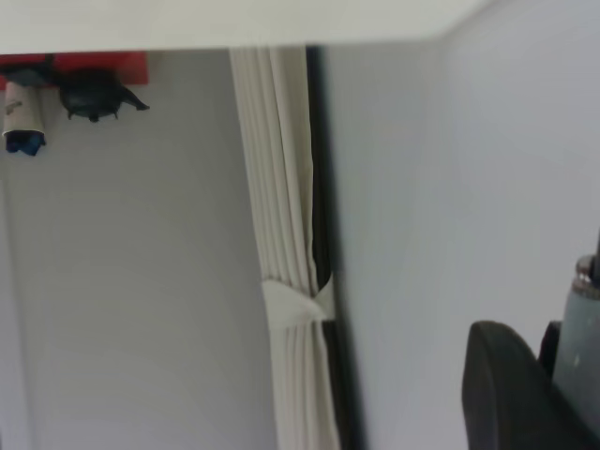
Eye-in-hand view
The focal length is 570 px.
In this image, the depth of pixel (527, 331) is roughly 623 mm.
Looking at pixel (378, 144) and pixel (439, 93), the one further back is pixel (378, 144).
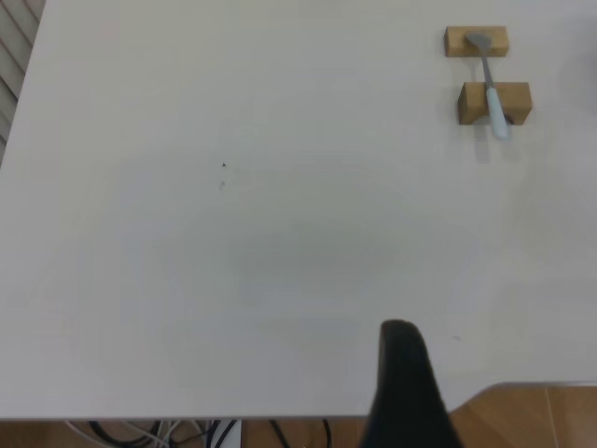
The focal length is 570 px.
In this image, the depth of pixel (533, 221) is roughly 520 mm.
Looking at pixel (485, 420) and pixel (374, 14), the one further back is pixel (485, 420).
